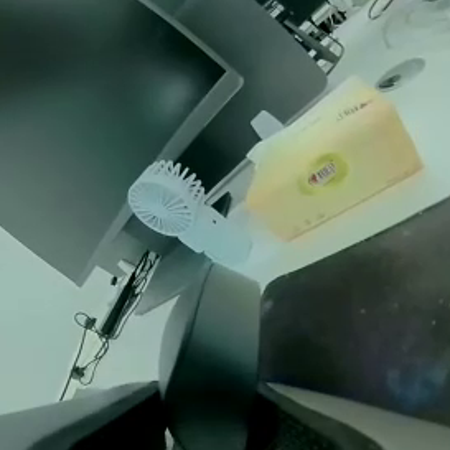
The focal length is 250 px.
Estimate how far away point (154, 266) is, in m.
0.564
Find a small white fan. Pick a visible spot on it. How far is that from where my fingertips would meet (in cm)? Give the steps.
Where the fingertips would meet: at (190, 379), depth ≈ 10.7 cm
Small white fan: at (165, 196), depth ≈ 21.2 cm
Ahead = object depth - fingertip depth = 21.2 - 10.7 = 10.5 cm
Right of the fingertips ≈ -2.8 cm
Down from the fingertips ≈ -11.1 cm
Total distance = √(ahead² + right² + down²) = √(10.5² + (-2.8)² + (-11.1)²) = 15.5 cm
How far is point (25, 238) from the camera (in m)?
0.463
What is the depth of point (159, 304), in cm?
37.4
